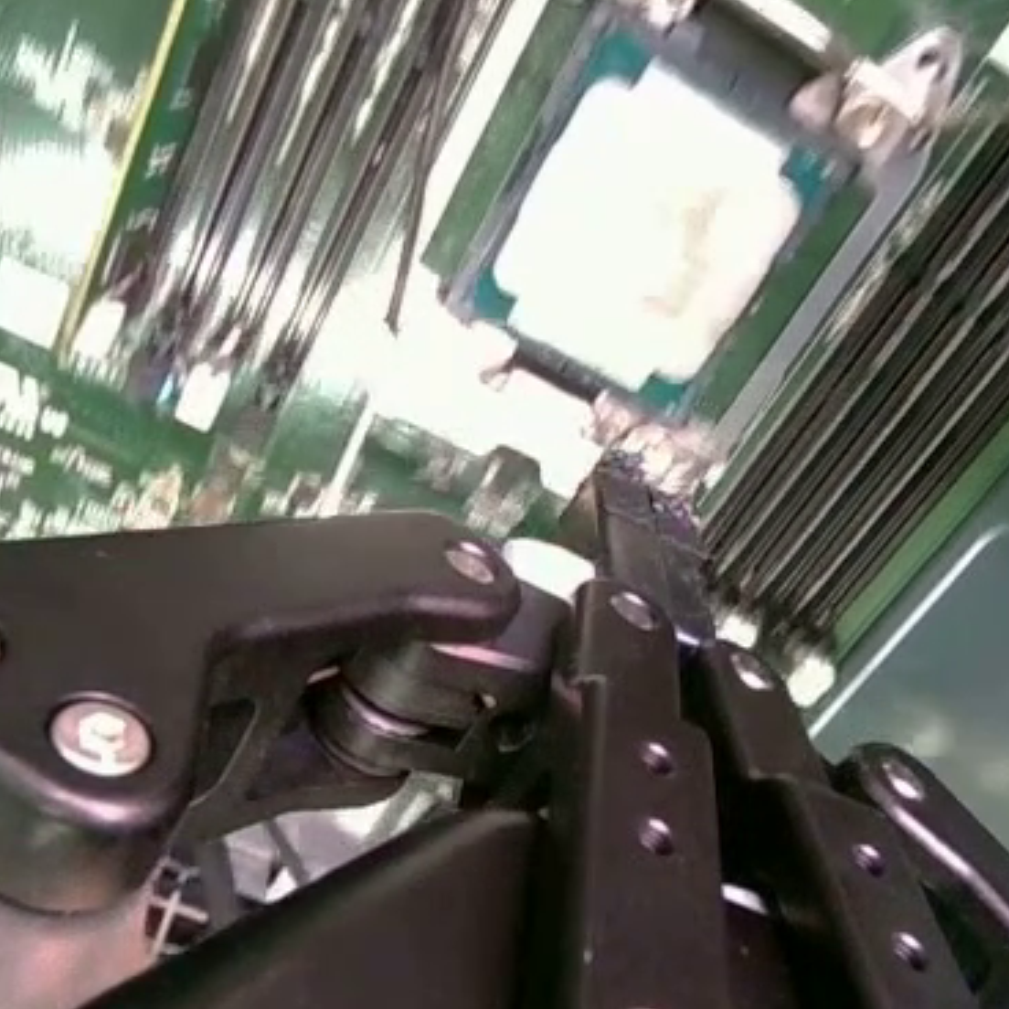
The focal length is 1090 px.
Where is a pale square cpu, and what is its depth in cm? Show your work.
Location: (642, 220)
Edge pixels: (570, 354), (722, 109)
Size in pixels = √((722 - 570)² + (354 - 109)²) = 288 px
Real size ≈ 4.9 cm
Distance from the camera = focal length · real size / size in pixels = 1090 · 4.9 / 288 = 18.5 cm
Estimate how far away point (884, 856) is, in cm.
9.5
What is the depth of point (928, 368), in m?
0.210
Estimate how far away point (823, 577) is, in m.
0.234
